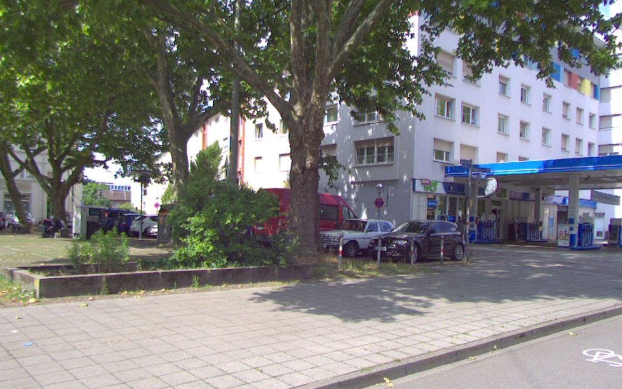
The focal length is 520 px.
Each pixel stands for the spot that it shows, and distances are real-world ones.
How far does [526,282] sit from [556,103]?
3811 cm

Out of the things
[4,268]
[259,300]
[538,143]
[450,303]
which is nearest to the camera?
[259,300]

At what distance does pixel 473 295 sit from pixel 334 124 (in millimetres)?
27949

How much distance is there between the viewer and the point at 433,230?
17554 mm

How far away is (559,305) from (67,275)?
9090 mm

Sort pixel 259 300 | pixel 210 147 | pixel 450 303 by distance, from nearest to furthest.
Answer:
pixel 259 300 < pixel 450 303 < pixel 210 147

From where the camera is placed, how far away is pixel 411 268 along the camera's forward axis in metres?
14.3

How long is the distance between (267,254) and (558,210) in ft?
140

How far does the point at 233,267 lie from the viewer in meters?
10.0

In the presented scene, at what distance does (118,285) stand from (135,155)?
25752mm

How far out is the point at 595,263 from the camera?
19.1m

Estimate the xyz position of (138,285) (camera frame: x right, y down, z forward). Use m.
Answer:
(-2.97, 1.49, 8.63)

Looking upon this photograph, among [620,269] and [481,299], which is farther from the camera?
[620,269]

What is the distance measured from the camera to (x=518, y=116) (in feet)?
136

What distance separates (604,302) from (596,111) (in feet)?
163

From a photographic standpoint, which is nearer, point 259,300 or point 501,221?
point 259,300

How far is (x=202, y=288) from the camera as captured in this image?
30.0 ft

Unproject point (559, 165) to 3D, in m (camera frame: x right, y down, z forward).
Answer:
(13.66, -1.50, 29.41)

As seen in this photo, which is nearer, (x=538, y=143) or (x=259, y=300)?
(x=259, y=300)

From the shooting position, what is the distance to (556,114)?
46.4 m

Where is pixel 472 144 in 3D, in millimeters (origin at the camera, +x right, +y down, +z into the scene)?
(11299, -3320, 37263)

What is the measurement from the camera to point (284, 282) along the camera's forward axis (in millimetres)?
10456

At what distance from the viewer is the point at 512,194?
40729 mm
